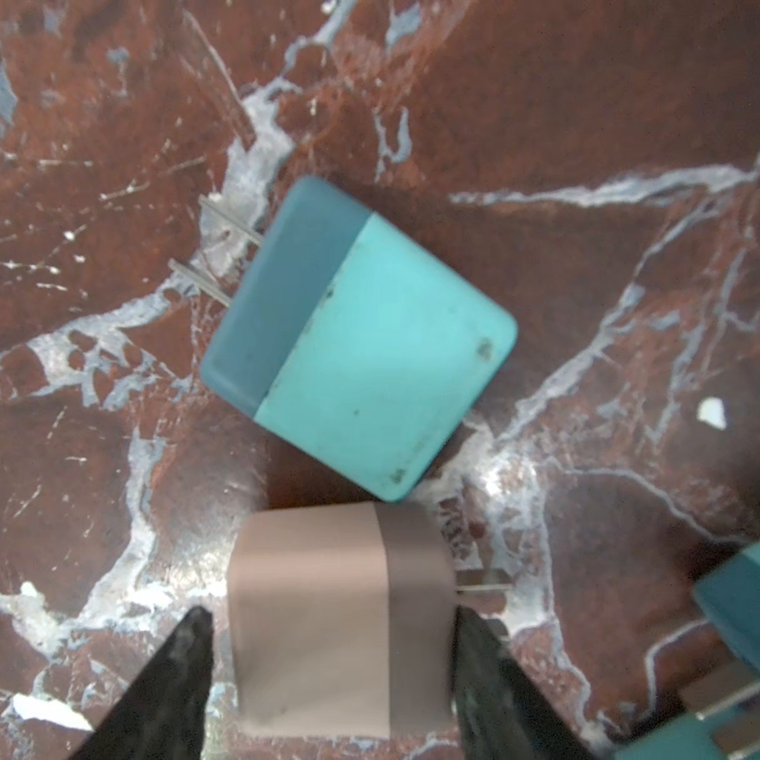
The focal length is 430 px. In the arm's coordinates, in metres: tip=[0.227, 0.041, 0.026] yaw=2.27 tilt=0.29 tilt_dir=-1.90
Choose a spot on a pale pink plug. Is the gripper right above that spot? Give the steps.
Pale pink plug: pixel (310, 578)
Going straight down, the gripper lands at: (319, 627)
Error right in the picture: about -0.001 m
Error up in the picture: about 0.015 m
Picture right, in the arm's axes = (cos(yaw), sin(yaw)) = (cos(2.27), sin(2.27)) = (-0.644, 0.765)
Picture up, in the arm's axes = (-sin(yaw), cos(yaw)) = (-0.765, -0.644)
Move = error right * picture right + error up * picture up = -0.001 * (-0.644, 0.765) + 0.015 * (-0.765, -0.644) = (-0.011, -0.010) m
Target = tip + move = (0.227, 0.041) + (-0.011, -0.010) = (0.216, 0.031) m
Distance to move = sqrt((-0.011)^2 + (-0.010)^2) = 0.015 m
Lined up (within 0.02 m)? 0.015 < 0.02, so yes
